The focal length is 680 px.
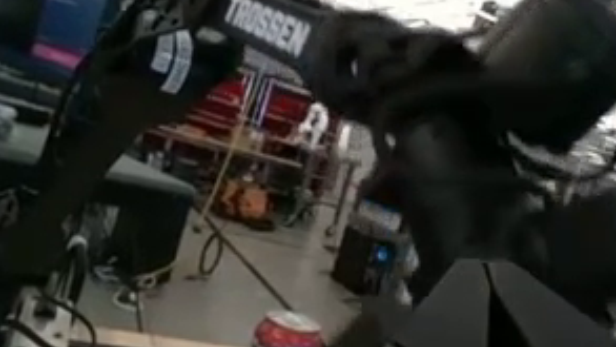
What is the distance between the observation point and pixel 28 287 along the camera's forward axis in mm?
720

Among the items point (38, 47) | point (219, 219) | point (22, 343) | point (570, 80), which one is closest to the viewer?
point (570, 80)

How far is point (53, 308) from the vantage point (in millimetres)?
812

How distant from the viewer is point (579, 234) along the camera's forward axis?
0.778ft

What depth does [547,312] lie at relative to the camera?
0.080 metres

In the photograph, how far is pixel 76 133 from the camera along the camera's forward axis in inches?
24.02

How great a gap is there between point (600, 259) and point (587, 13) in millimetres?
97

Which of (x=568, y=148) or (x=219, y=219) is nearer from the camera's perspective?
(x=568, y=148)

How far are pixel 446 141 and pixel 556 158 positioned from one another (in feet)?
0.156

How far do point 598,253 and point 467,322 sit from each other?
0.173 m

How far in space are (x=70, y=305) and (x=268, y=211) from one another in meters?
4.847

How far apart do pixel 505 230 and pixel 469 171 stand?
0.033 m

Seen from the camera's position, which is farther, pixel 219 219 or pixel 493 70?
pixel 219 219

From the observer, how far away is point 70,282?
83.8cm

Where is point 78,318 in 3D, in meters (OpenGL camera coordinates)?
(-0.257, -0.167, -0.834)

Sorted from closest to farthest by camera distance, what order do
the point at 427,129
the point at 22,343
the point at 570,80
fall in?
the point at 570,80
the point at 427,129
the point at 22,343

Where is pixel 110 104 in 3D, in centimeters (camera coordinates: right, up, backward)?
(-15.4, 5.5, -57.9)

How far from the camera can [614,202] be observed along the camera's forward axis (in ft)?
0.749

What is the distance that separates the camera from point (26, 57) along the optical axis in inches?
47.56

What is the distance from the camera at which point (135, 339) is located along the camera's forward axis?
2.817 feet

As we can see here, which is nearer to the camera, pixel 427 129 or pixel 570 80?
pixel 570 80

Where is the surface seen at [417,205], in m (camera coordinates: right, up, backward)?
(0.047, -0.014, -0.288)

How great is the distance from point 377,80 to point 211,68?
0.821 feet
